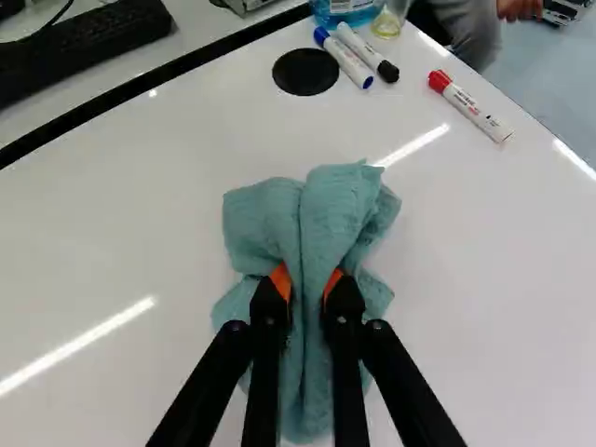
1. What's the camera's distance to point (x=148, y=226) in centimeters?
~23.2 cm
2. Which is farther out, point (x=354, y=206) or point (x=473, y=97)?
point (x=473, y=97)
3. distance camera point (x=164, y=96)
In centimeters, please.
~29.1 cm
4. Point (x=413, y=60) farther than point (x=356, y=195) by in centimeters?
~16.5 cm
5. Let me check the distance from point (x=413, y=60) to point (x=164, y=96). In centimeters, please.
~34.1 cm
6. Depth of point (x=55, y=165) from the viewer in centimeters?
~26.0 cm
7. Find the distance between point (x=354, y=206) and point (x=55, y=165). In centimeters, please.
~36.1 cm
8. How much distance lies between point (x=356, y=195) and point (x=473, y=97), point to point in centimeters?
~27.5 cm
